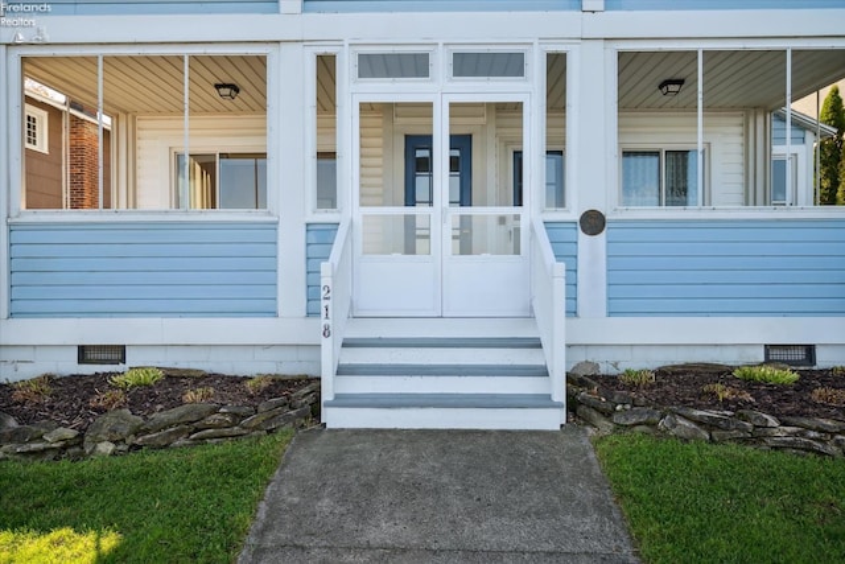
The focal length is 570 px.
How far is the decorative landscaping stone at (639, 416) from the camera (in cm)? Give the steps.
Edge pixels: (611, 417), (661, 416)
Actual size ≈ 35.5 cm
Size in pixels = √((661 − 611)² + (417 − 416)²) = 50 px
Depth = focal length × actual size / size in pixels = 570 × 35.5 / 50 = 404.7 cm
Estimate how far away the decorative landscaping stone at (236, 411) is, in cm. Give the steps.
Edge pixels: (218, 410), (254, 412)
Actual size ≈ 25.9 cm
Size in pixels = √((254 − 218)² + (412 − 410)²) = 36 px
Depth = focal length × actual size / size in pixels = 570 × 25.9 / 36 = 410.1 cm
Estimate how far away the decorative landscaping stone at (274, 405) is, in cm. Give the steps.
Edge pixels: (257, 408), (287, 399)
Actual size ≈ 23.3 cm
Size in pixels = √((287 − 257)² + (408 − 399)²) = 31 px
Depth = focal length × actual size / size in pixels = 570 × 23.3 / 31 = 428.4 cm
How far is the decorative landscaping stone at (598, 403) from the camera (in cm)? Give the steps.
Edge pixels: (578, 395), (614, 412)
Actual size ≈ 29.2 cm
Size in pixels = √((614 − 578)² + (412 − 395)²) = 40 px
Depth = focal length × actual size / size in pixels = 570 × 29.2 / 40 = 416.1 cm
